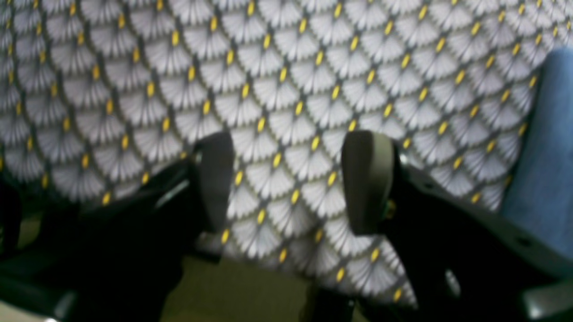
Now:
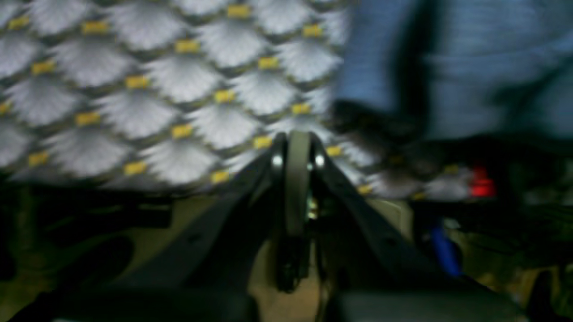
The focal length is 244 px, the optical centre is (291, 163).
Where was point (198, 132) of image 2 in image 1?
[386, 259]
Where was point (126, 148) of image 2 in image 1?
[337, 261]
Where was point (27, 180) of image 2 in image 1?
[270, 269]
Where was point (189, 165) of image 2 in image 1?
[375, 282]
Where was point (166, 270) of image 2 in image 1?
on the gripper
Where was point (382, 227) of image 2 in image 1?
on the gripper
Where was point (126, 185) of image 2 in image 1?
[330, 287]
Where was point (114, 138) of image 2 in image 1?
[331, 252]
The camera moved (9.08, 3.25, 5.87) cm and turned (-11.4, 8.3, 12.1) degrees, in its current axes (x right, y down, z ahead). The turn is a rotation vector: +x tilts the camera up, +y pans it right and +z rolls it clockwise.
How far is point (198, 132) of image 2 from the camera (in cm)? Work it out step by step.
Match in image 1: (386, 259)
Lens distortion: small
With the camera's turn undone = (386, 259) rotated by (11.4, -8.3, -12.1) degrees = (355, 187)
Disparity in x = 355 − 198 = 157 px
Pixels from centre = 355 − 291 = 64 px
Depth = (focal length × move right − pixels from centre × move ahead) / disparity = (244 × 9.08 − 64 × 5.87) / 157 = (2215.52 − 375.68) / 157 = 1839.84 / 157 = 11.7 cm
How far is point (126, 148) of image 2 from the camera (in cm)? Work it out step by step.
Match in image 1: (337, 261)
Lens distortion: small
With the camera's turn undone = (337, 261) rotated by (11.4, -8.3, -12.1) degrees = (313, 200)
Disparity in x = 313 − 126 = 187 px
Pixels from centre = 313 − 291 = 22 px
Depth = (focal length × move right − pixels from centre × move ahead) / disparity = (244 × 9.08 − 22 × 5.87) / 187 = (2215.52 − 129.14) / 187 = 2086.38 / 187 = 11.2 cm
